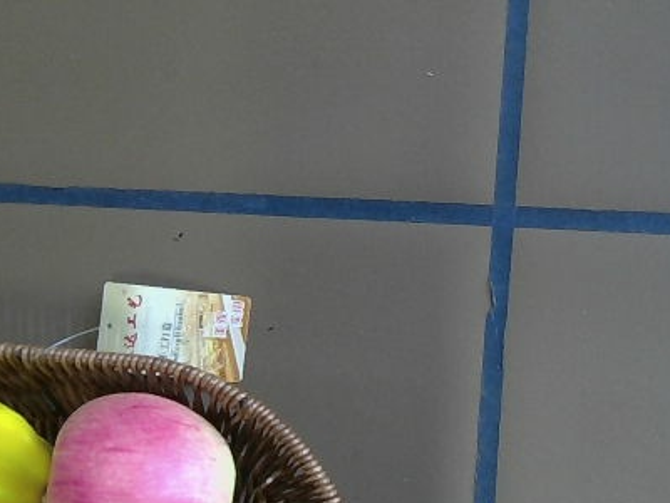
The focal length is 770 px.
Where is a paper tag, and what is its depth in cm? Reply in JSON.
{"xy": [173, 327], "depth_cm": 37.2}
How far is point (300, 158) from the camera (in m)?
0.374
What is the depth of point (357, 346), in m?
0.372
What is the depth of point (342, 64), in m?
0.372
